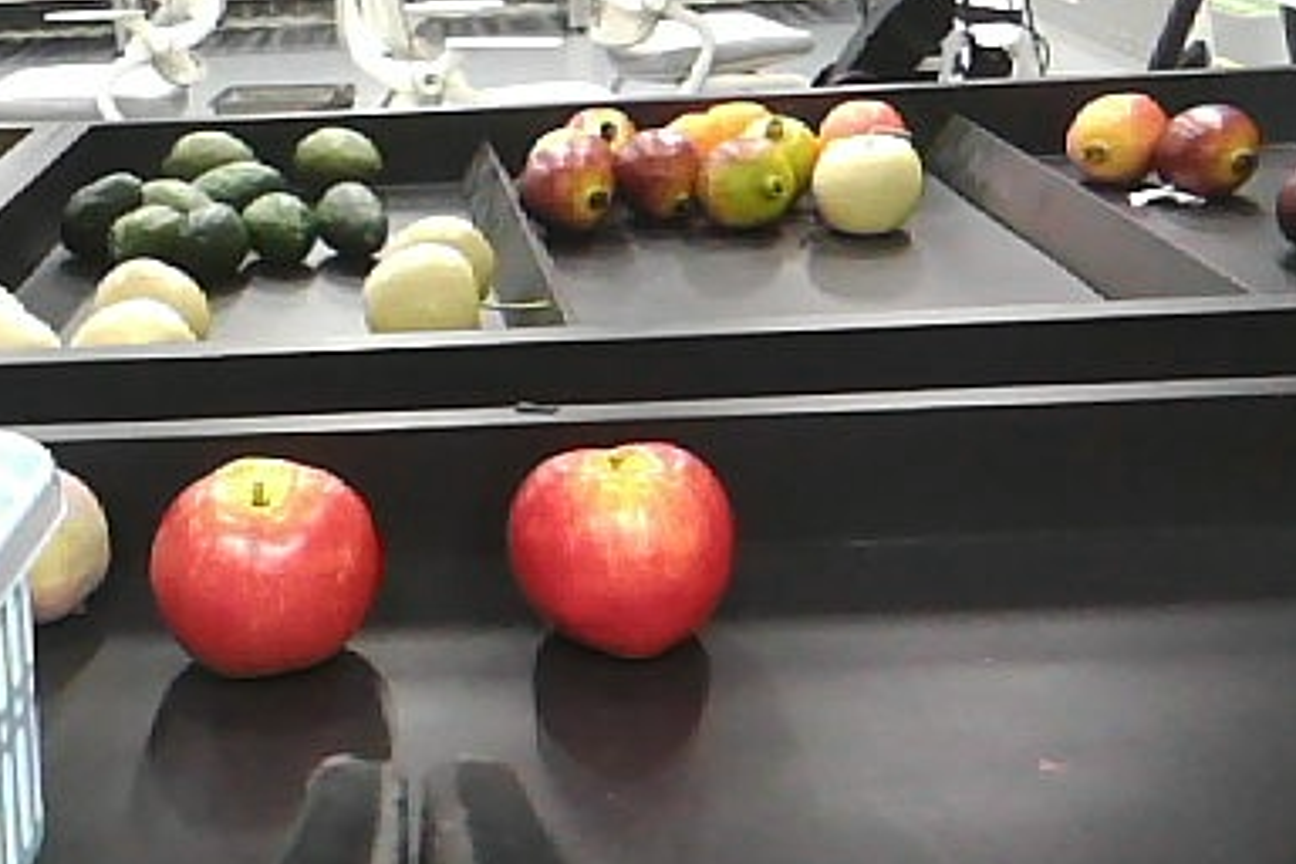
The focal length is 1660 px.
> What does the red apple located at (615, 528) measure across in mm?
roughly 94 millimeters
> How far is the red apple located at (615, 528) from where the picture was taken in mm?
roughly 684 millimeters
